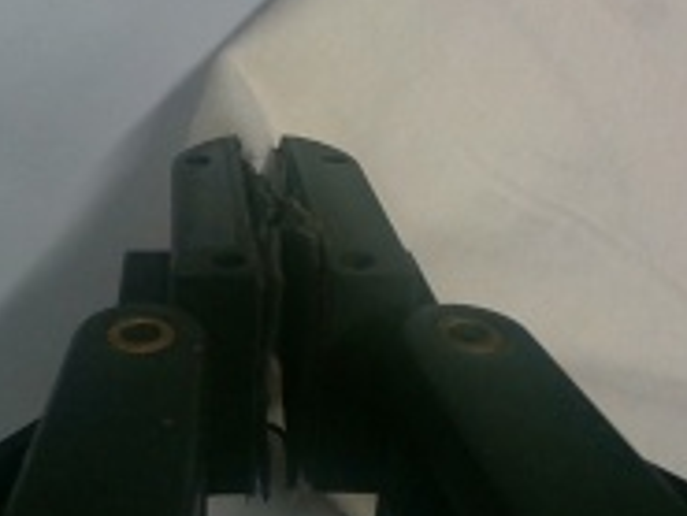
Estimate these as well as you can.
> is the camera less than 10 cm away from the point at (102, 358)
Yes.
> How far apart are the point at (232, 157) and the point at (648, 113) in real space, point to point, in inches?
4 in.
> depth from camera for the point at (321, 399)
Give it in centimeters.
8 cm.
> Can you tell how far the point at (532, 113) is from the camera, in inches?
6 in.
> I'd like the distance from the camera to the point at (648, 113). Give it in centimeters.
17 cm.
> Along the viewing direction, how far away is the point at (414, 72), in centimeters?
15 cm.
